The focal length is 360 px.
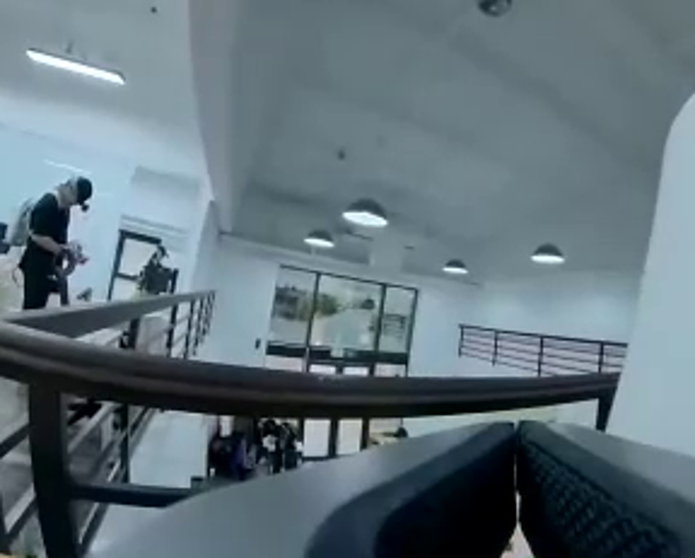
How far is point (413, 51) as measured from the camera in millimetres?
3317

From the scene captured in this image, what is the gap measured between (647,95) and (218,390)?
4.35 m

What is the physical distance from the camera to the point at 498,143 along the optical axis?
14.714 ft

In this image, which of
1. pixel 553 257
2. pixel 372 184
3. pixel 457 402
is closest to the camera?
pixel 457 402

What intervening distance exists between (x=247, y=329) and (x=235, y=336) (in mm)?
268

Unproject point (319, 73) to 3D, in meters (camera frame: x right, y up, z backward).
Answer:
(-0.455, 2.297, -4.048)

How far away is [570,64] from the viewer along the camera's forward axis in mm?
2718

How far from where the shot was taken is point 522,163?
479.4cm

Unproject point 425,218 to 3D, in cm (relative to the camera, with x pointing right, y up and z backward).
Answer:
(140.2, 112.4, -672.8)

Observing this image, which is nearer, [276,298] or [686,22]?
[686,22]

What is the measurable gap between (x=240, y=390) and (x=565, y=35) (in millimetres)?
3546

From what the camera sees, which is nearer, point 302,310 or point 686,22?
point 686,22

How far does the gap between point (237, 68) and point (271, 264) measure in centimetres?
536.6

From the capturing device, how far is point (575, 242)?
5458mm

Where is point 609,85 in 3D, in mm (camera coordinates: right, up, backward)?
(2512, 2047, -2758)

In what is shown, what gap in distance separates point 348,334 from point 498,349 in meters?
2.84

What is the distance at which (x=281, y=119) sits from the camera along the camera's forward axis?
5151 millimetres

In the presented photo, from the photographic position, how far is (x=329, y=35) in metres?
3.40

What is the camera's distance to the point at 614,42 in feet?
7.37

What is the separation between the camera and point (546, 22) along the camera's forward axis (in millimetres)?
2386

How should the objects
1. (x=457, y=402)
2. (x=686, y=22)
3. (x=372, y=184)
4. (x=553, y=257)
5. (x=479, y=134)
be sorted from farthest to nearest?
(x=372, y=184)
(x=553, y=257)
(x=479, y=134)
(x=686, y=22)
(x=457, y=402)

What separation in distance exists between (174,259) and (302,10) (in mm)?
3632

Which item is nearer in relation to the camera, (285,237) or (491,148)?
(491,148)
